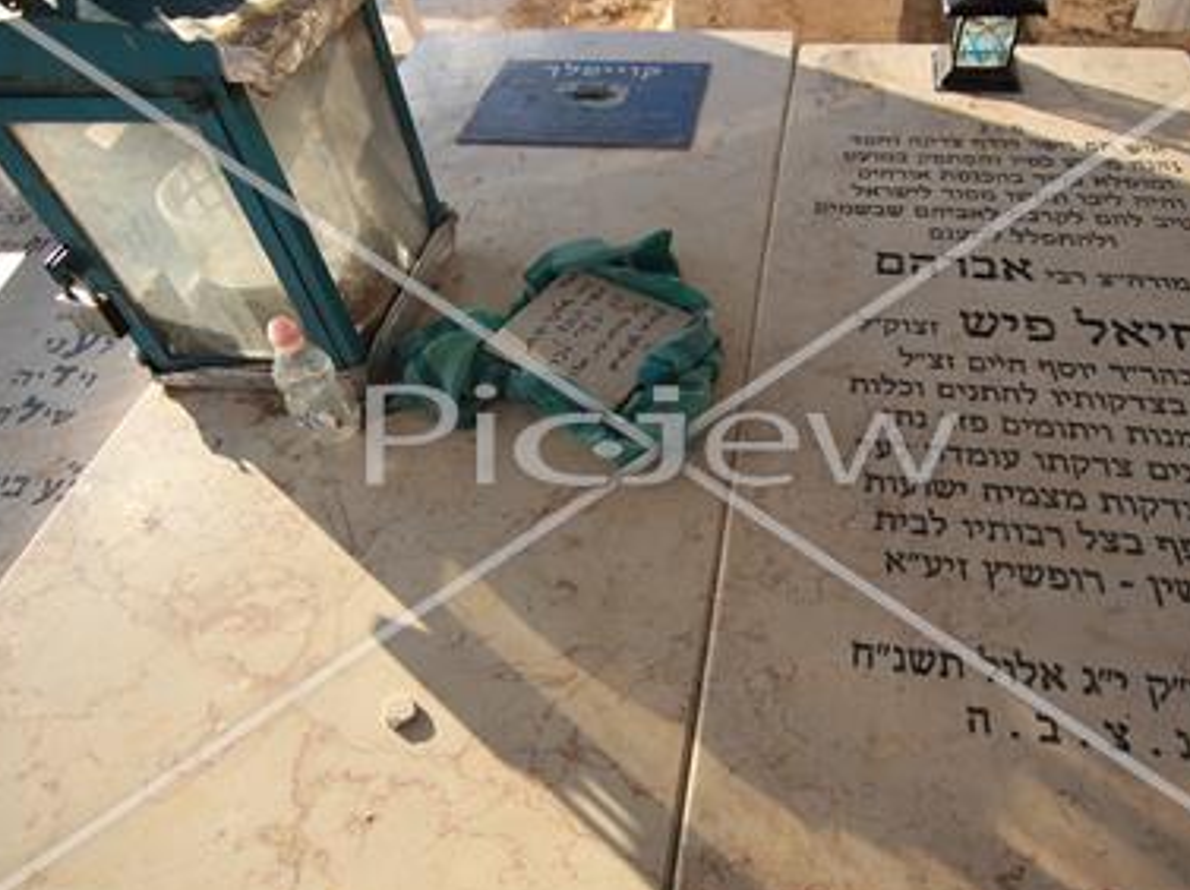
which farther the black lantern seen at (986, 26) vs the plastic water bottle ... The black lantern
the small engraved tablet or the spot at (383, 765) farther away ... The small engraved tablet
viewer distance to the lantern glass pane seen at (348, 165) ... 38 inches
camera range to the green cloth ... 38 inches
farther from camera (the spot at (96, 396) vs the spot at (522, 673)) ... The spot at (96, 396)
